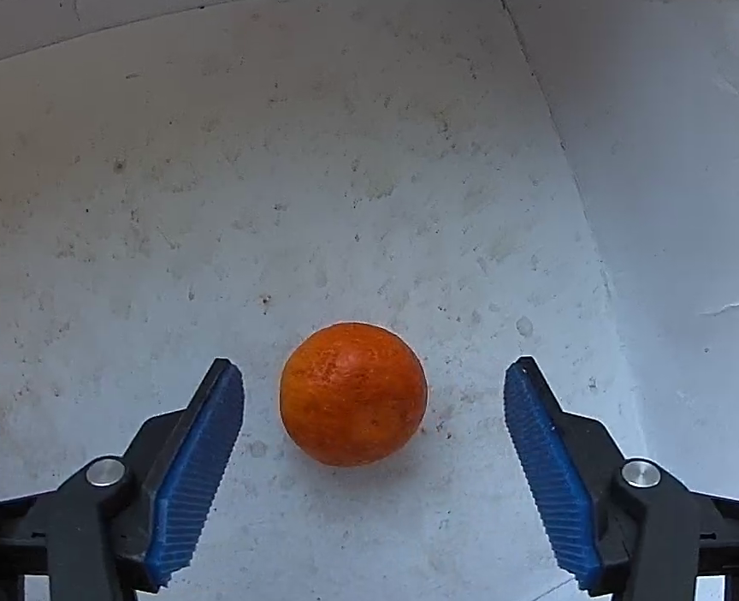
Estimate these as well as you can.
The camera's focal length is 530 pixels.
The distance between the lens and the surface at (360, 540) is 6 in.
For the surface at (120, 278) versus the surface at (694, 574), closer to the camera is the surface at (694, 574).
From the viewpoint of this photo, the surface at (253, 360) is 6 in away.
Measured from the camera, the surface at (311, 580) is 6 in away.
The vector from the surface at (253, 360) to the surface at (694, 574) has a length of 5 in.
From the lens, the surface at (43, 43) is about 5 in away.
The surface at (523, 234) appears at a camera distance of 7 in.
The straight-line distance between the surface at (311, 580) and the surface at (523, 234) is 5 in.
